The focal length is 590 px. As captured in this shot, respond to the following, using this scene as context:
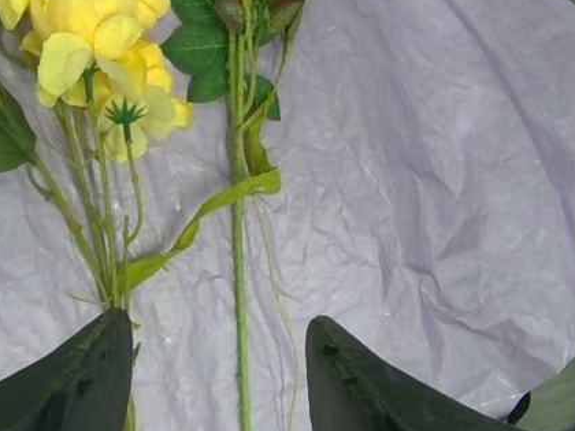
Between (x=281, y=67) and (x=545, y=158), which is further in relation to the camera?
(x=545, y=158)

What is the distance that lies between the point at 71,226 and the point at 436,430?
0.901 ft

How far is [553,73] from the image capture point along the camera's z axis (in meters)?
0.476

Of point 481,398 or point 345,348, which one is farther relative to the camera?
point 481,398

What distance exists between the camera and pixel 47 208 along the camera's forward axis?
1.005 ft

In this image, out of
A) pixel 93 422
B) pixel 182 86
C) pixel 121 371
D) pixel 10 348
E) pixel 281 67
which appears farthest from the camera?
pixel 281 67

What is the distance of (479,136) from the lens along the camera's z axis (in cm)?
43.7

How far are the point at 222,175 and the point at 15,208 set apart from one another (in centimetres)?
12.3

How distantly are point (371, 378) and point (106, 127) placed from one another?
249 mm

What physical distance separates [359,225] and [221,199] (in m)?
0.106

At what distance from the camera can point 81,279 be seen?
0.313 meters

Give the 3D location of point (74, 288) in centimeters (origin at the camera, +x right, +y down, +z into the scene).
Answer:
(-11.6, 3.9, 31.1)

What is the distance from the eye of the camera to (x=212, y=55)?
359 mm

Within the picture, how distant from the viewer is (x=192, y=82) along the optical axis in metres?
0.354

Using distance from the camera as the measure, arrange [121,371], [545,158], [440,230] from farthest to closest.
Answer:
[545,158], [440,230], [121,371]

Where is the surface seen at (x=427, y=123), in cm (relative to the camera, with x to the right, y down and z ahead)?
(9.5, -6.2, 42.4)

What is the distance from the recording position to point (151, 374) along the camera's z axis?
0.336 metres

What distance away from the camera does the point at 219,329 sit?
36.0 centimetres

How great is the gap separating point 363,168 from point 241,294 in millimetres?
118

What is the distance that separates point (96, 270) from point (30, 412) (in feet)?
0.822

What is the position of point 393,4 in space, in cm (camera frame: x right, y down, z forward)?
(7.1, -14.4, 42.4)

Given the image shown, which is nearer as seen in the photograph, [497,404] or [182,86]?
[182,86]

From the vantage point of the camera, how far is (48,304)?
302 millimetres
